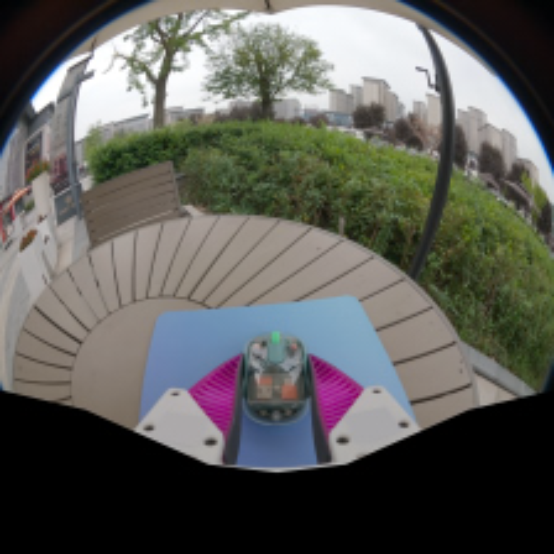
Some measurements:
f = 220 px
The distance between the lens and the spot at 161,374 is 182 millimeters.
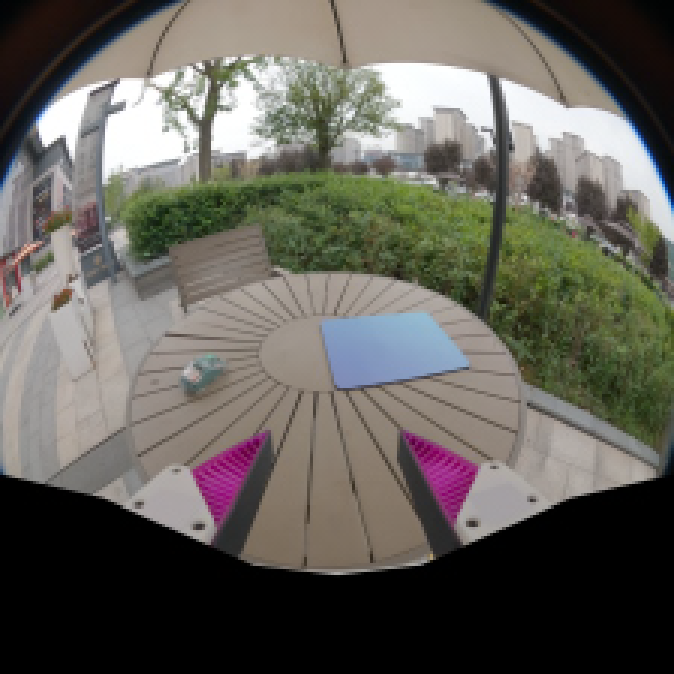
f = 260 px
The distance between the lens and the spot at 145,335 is 1909 millimeters.
